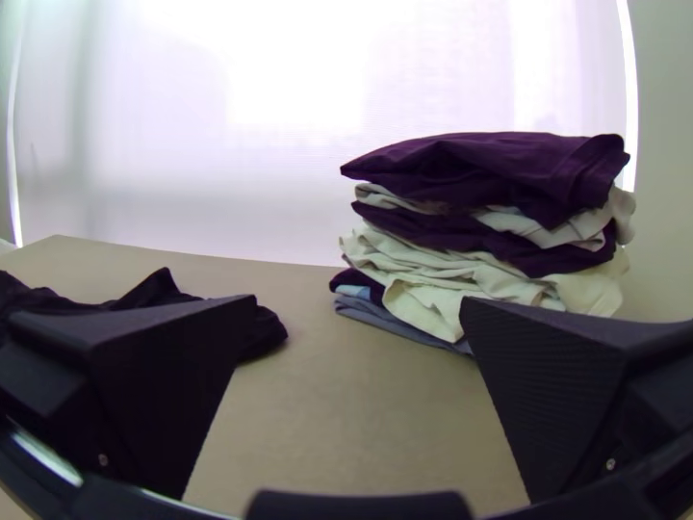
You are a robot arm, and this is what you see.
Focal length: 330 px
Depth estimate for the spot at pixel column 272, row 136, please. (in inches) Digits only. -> 22.8
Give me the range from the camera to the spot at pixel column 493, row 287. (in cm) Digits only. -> 30.1
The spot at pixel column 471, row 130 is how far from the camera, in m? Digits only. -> 0.532
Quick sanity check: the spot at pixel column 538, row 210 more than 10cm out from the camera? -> yes
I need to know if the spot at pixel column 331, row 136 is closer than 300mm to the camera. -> no
